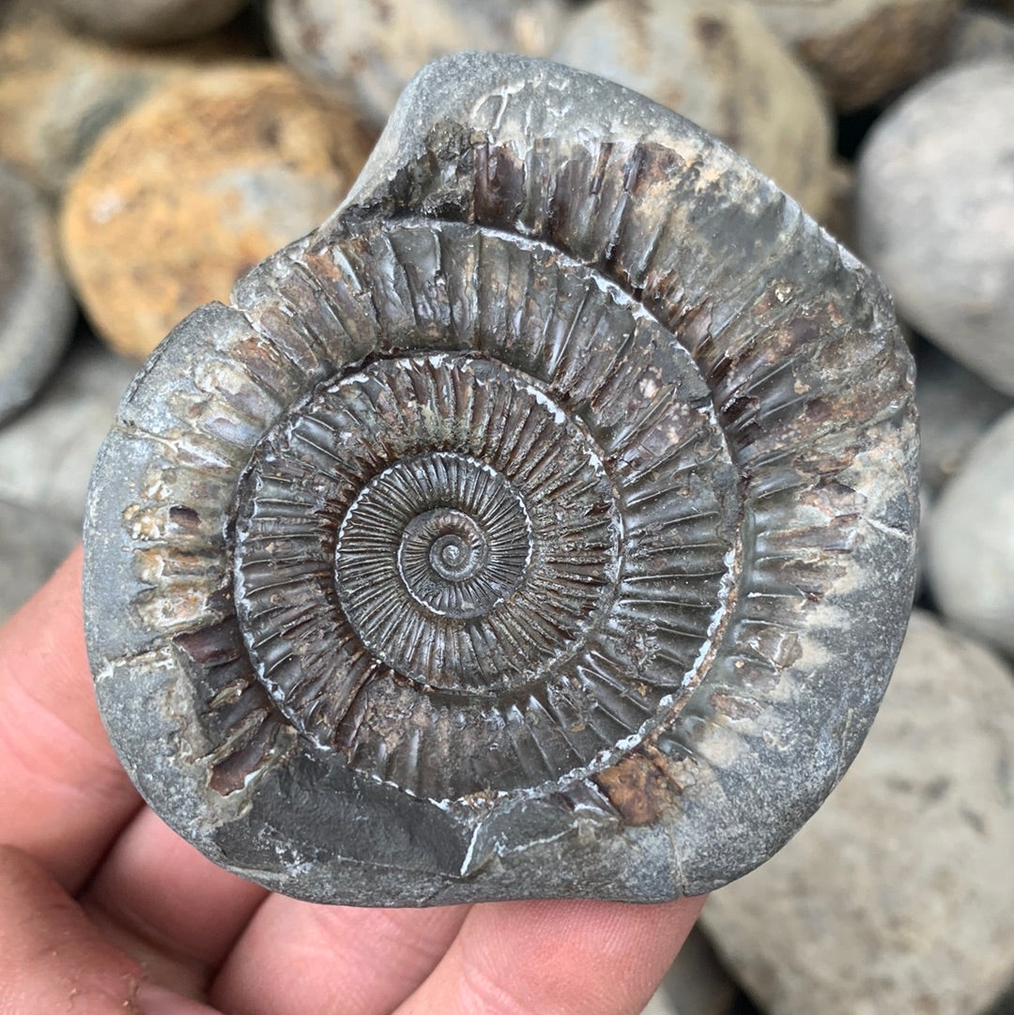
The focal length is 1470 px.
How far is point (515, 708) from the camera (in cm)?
21.4
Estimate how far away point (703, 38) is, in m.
0.288
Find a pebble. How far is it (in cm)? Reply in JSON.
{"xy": [201, 195], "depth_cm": 29.9}
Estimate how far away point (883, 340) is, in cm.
21.0
